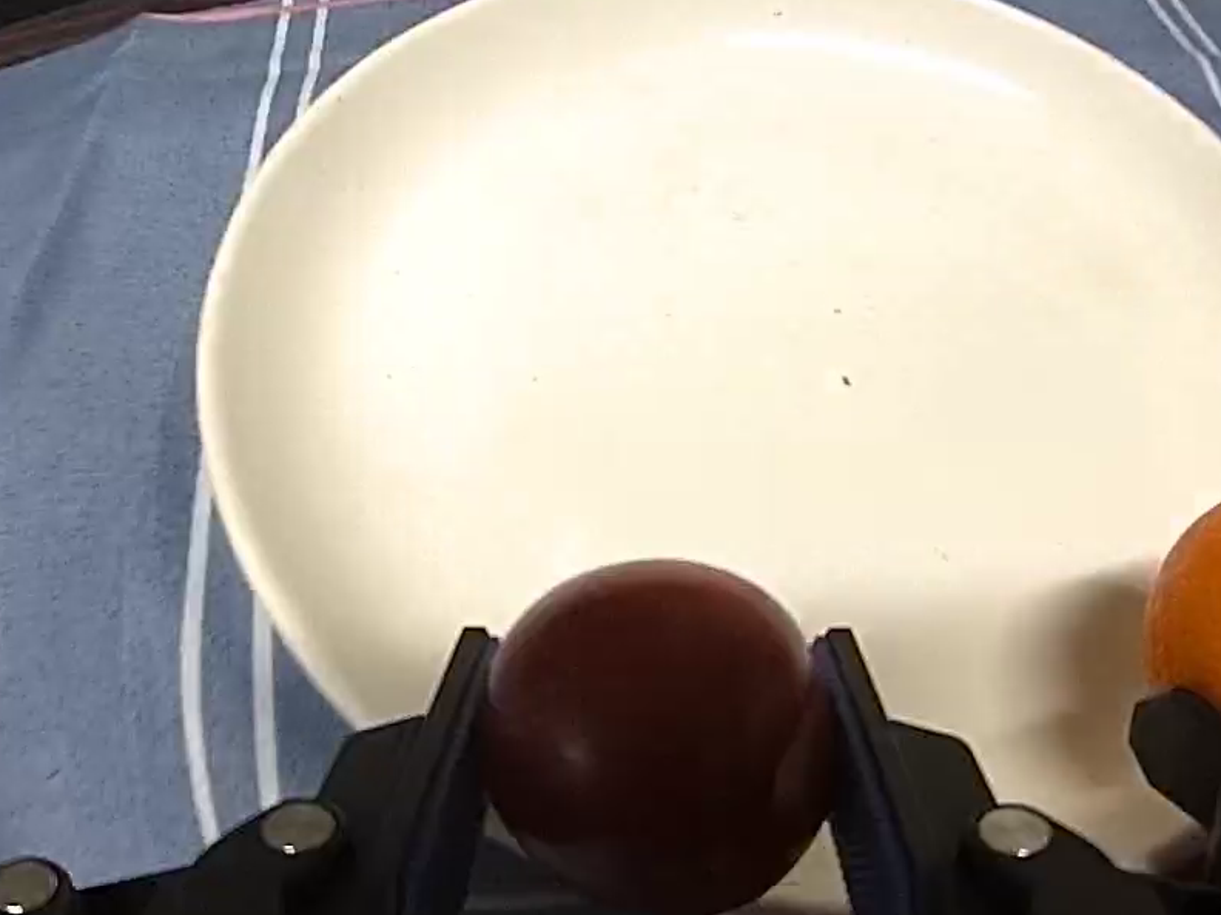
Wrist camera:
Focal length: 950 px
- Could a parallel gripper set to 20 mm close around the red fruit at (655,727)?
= No.
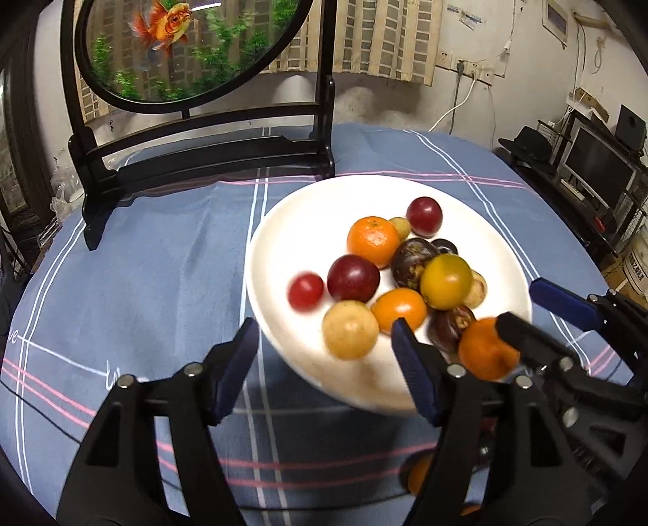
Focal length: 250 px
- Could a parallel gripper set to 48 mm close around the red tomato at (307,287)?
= Yes.
